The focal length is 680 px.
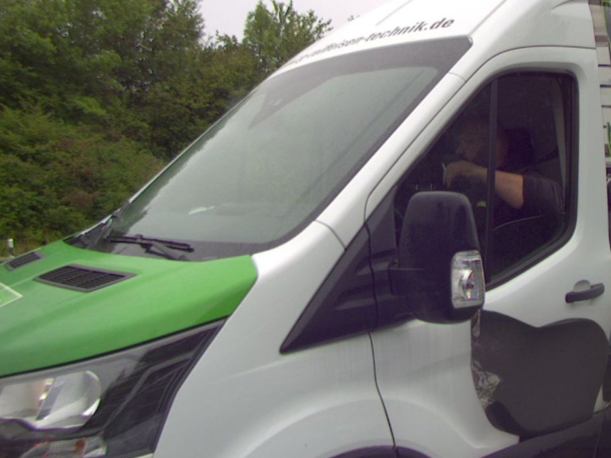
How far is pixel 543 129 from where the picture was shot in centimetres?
296

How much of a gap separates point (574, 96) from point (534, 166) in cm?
32

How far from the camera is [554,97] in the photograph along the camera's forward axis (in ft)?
9.10

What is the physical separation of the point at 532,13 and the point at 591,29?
1.11 ft

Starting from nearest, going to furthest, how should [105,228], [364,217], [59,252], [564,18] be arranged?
[364,217], [564,18], [59,252], [105,228]

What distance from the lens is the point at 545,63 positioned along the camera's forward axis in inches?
93.5

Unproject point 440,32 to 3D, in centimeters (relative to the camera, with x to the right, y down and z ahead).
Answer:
(52, -73, 253)

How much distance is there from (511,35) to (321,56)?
1091mm

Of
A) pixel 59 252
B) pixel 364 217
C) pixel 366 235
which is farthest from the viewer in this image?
pixel 366 235

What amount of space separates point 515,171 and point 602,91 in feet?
1.65

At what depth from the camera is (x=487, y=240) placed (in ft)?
8.25

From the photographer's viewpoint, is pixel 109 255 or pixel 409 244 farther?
pixel 409 244

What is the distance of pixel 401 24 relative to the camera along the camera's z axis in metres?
2.83

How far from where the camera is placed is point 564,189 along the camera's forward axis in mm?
2670

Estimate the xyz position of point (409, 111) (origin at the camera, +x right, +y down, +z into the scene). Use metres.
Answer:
(0.33, -0.36, 2.11)

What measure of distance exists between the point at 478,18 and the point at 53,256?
1806mm

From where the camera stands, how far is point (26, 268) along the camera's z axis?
8.29 feet

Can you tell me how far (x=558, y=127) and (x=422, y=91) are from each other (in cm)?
106

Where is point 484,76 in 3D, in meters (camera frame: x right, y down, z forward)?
(0.58, -0.48, 2.15)

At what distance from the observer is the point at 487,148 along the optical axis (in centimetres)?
237

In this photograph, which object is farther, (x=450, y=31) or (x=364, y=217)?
(x=450, y=31)

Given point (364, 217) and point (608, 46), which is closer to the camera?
point (364, 217)

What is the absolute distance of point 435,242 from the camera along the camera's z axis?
2.73 m
